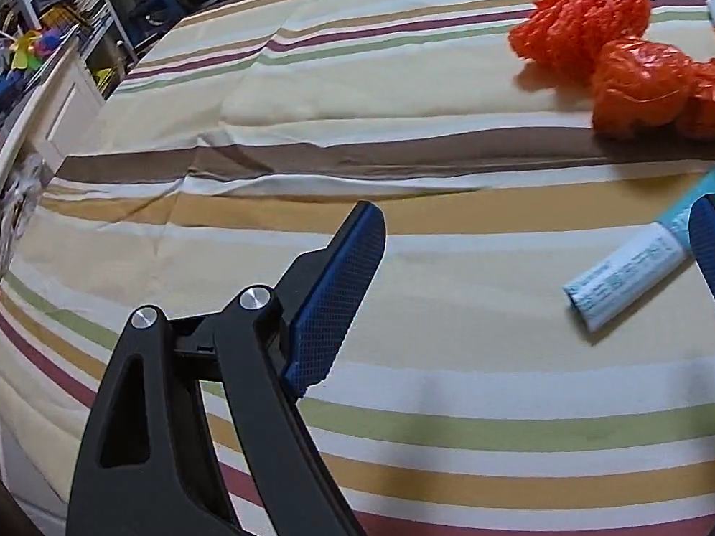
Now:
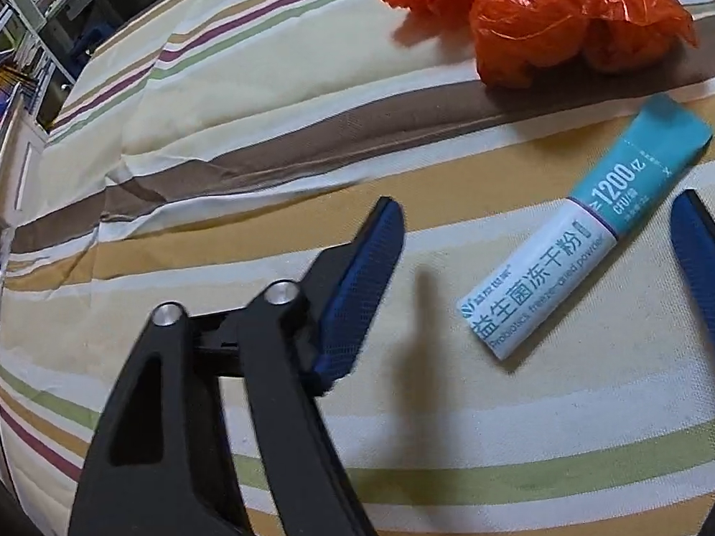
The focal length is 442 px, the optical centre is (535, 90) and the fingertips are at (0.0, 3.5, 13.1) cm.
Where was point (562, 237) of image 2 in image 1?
[649, 247]
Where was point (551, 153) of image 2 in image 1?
[641, 190]
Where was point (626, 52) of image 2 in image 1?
[708, 125]
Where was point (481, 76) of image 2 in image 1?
[593, 125]
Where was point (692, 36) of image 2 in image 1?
out of view
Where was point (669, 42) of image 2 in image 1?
out of view
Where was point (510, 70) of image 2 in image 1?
[622, 124]
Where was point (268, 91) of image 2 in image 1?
[388, 101]
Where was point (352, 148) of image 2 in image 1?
[474, 162]
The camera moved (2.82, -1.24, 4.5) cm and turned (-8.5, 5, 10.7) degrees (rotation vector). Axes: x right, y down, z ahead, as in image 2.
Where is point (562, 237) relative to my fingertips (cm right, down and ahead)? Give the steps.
Match in image 1: (649, 247)
Lens distortion: small
Corrected for the turn = (649, 247) rotated by (8.5, -5, -10.7) degrees = (625, 156)
Disparity in y = 156 - 237 = -81 px
Pixels from centre = 156 - 90 = 66 px
Depth = (focal length · move down - pixels from centre · move ahead) / disparity = (442 · (-1.24) - 66 · 4.5) / (-81) = (-548.08 - 297) / (-81) = -845.08 / (-81) = 10.4 cm
Right of the camera = (x - centre x) · depth / focal length = (562 - 535) · 10.4 / 442 = 0.6 cm
Down from the camera = (y - centre y) · depth / focal length = (237 - 90) · 10.4 / 442 = 3.5 cm
From the fingertips = (right, down, depth) - fingertips = (0.6, 3.5, 10.4) - (0.0, 3.5, 13.1) = (0.6, 0.0, -2.7) cm
Between the fingers? maybe
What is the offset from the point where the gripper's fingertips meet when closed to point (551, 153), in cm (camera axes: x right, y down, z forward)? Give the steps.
Match in image 1: (641, 190)
Lens distortion: too large to triangulate
Depth by eye ≈ 14.2 cm
Right of the camera = (x - centre x) · depth / focal length = (551 - 535) · 14.2 / 442 = 0.5 cm
Down from the camera = (y - centre y) · depth / focal length = (153 - 90) · 14.2 / 442 = 2.0 cm
From the fingertips = (right, down, depth) - fingertips = (0.5, 2.0, 14.2) - (0.0, 3.5, 13.1) = (0.5, -1.5, 1.1) cm
Between the fingers? maybe
